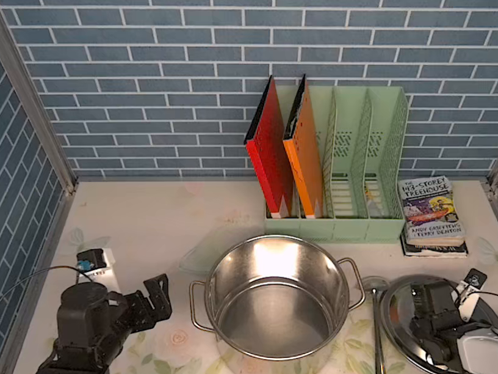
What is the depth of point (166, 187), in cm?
121.8
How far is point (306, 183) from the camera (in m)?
0.960
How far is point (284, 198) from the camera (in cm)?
106.7
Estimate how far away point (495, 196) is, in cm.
127.1
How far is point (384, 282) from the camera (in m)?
0.995
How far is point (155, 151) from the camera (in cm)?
119.2
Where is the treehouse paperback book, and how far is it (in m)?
(431, 219), 1.087 m
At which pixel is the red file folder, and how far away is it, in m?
(265, 140), 0.902 m
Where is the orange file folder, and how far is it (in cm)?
(299, 137), 90.5 cm
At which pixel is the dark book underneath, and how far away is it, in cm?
(461, 248), 106.7 cm
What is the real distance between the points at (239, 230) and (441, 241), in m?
0.488
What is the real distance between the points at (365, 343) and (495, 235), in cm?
47.1
